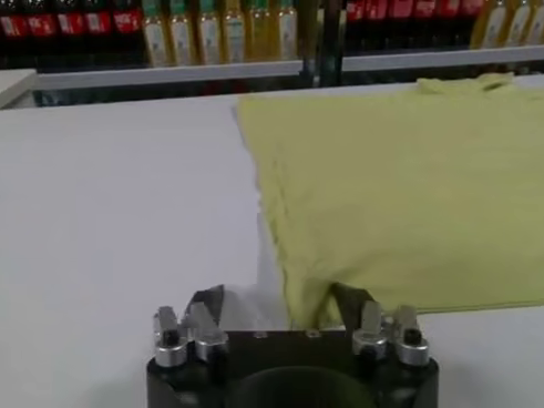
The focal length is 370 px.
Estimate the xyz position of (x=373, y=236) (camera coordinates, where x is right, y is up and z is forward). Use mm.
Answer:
(77, -25, 281)

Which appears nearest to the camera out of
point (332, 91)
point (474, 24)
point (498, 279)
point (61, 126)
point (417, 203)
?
point (498, 279)

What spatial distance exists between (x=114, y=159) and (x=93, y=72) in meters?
0.72

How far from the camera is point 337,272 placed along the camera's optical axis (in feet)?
0.82

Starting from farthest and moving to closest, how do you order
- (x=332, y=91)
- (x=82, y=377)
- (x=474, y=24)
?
1. (x=474, y=24)
2. (x=332, y=91)
3. (x=82, y=377)

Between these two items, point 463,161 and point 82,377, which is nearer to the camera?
point 82,377

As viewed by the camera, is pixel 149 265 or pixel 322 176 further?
pixel 322 176

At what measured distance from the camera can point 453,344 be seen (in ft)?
0.68

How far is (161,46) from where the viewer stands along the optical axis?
984mm

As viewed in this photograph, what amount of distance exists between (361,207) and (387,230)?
3.5 centimetres

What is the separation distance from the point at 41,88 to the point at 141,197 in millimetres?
875

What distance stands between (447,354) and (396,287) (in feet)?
0.16

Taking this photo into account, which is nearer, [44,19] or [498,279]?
[498,279]

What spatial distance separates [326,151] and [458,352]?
0.824ft

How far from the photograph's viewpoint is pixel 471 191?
339mm

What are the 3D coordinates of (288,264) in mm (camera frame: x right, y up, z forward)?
(11, -43, 258)

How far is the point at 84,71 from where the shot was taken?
3.182 ft

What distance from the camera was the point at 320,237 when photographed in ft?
0.93

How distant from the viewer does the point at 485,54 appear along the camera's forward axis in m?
1.12

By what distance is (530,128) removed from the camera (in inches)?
18.21

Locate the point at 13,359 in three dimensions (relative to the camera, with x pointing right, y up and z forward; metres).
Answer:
(-0.147, -0.089, 0.199)

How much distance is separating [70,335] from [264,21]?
3.248 ft

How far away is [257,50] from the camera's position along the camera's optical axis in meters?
1.04
